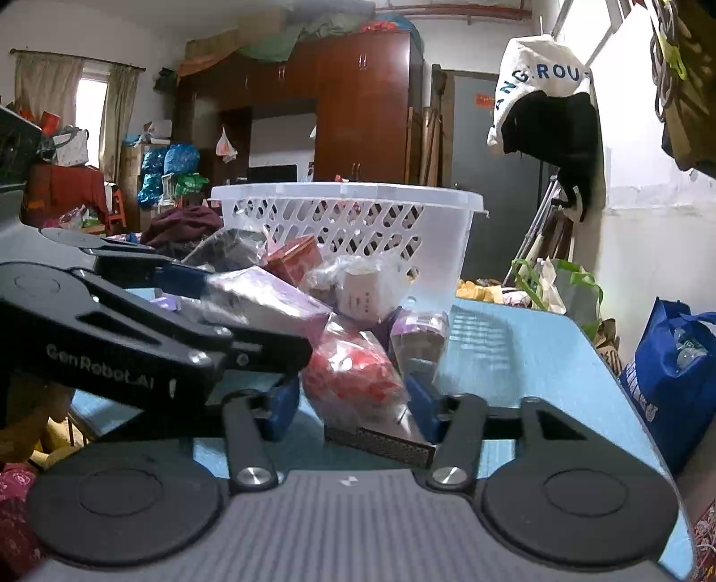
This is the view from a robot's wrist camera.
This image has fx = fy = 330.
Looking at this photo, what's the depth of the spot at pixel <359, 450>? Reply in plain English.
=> Its depth is about 0.16 meters.
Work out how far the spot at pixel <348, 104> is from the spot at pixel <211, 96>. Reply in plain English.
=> roughly 1.60 meters
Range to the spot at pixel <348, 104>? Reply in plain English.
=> 2.37 meters from the camera.
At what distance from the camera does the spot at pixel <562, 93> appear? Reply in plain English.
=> I'd estimate 1.01 meters.
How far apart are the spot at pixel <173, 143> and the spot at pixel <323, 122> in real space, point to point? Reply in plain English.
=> Somewhere around 1.90 meters.
